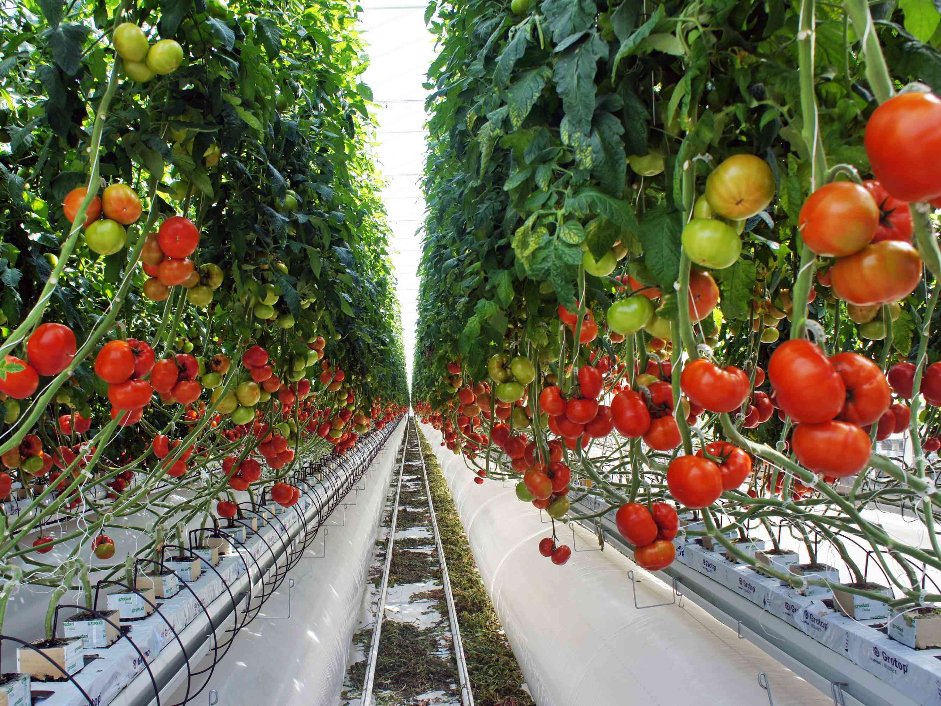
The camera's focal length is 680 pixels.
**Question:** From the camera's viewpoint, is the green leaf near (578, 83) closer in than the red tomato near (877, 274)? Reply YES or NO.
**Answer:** NO

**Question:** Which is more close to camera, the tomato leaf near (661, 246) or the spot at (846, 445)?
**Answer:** The spot at (846, 445)

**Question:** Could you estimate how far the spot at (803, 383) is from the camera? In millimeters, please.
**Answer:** About 636 millimeters

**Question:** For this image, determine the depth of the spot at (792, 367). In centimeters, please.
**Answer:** About 63.9 centimeters

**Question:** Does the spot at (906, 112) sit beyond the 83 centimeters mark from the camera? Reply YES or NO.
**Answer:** NO

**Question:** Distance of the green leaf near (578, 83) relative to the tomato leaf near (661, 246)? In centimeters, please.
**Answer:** About 23.8 centimeters

